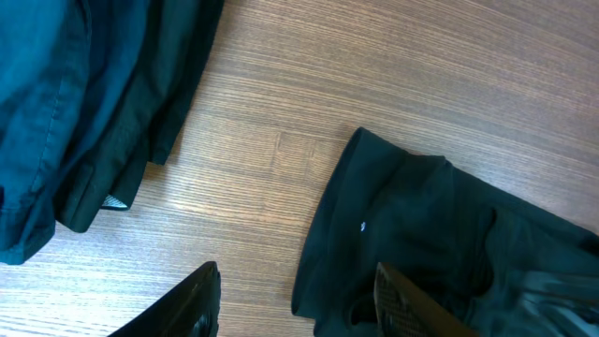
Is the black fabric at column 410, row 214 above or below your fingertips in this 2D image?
Above
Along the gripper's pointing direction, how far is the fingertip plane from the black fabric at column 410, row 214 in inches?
7.6 in
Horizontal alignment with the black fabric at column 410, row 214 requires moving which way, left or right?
Right
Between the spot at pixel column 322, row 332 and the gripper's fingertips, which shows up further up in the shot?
The gripper's fingertips
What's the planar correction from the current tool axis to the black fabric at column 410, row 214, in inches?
Right by 4.5 in and down by 4.3 in
